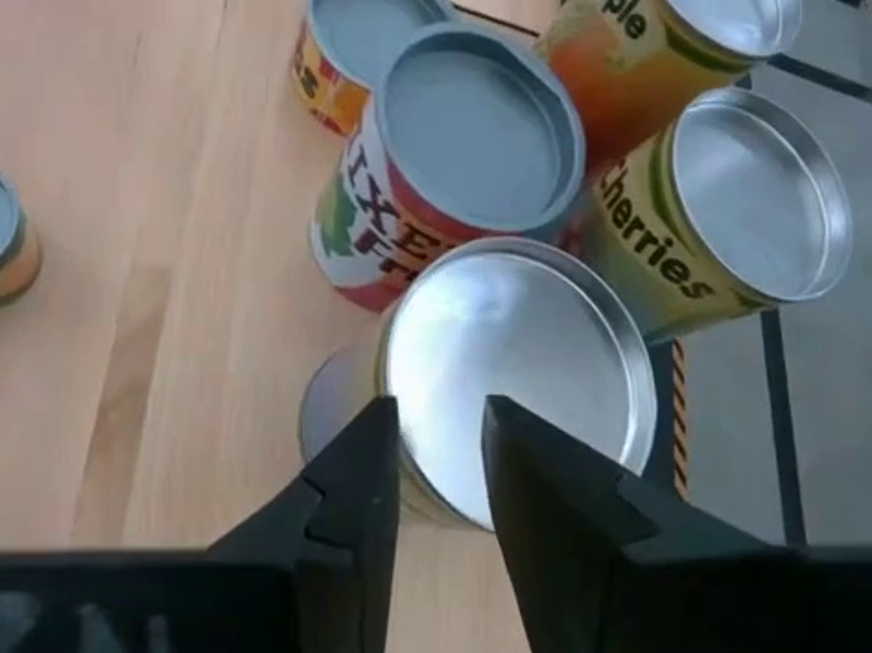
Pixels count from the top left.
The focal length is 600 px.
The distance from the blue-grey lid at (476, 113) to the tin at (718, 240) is 0.076 m.
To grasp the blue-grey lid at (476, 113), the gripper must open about 0.062 m.
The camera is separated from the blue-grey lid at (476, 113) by 0.171 m.
